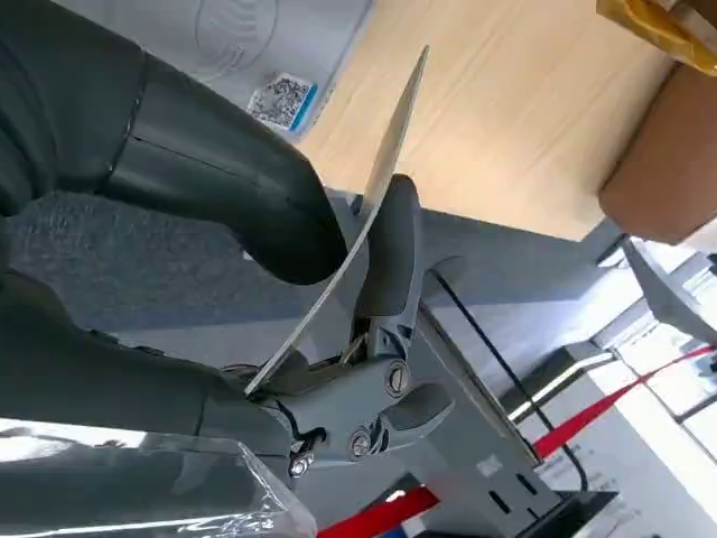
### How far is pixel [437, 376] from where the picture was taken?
1185 mm from the camera.

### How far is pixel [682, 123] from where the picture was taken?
384 mm from the camera.

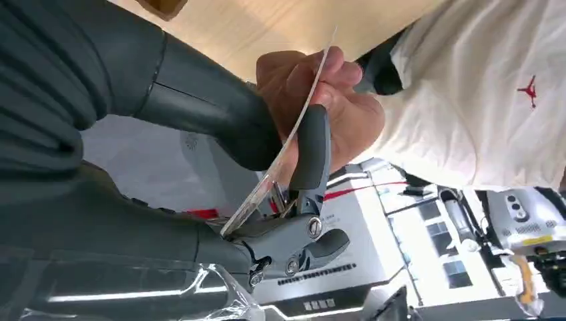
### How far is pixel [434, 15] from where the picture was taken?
515 mm from the camera.

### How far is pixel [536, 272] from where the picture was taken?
1440 mm from the camera.

